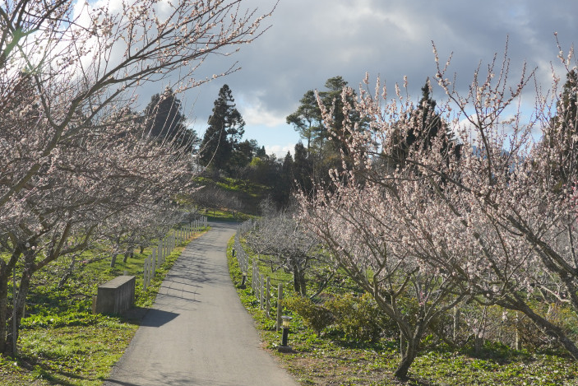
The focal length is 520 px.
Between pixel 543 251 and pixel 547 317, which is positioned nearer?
pixel 543 251

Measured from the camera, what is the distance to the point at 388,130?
5.26 m

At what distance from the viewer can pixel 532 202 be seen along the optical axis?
7159 millimetres

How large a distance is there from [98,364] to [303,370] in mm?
3724

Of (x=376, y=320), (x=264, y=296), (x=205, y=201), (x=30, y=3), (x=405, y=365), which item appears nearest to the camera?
(x=30, y=3)

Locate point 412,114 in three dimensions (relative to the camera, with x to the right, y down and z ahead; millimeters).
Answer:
(1540, -1011, 6874)

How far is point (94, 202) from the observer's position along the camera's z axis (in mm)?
6312

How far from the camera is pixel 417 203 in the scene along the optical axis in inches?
266

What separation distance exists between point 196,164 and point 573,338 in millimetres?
11585

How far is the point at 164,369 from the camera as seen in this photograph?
30.2 feet

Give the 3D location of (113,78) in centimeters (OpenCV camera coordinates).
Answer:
(-161, -104, 454)

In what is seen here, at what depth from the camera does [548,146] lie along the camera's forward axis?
5.42 metres

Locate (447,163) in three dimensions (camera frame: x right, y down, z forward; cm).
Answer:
(257, -52, 907)

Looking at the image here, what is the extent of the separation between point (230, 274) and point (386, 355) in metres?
12.6

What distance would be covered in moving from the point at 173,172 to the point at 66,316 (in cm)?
661

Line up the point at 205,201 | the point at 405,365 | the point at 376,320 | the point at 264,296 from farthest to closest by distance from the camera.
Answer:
the point at 205,201 → the point at 264,296 → the point at 376,320 → the point at 405,365

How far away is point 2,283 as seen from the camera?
849 centimetres

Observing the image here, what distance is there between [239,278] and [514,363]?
12.5 metres

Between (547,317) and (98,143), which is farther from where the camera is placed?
(547,317)

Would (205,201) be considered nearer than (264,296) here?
No

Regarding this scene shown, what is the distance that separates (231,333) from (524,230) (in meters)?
9.24

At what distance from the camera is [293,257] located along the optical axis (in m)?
18.6

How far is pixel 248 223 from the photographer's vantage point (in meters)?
42.5
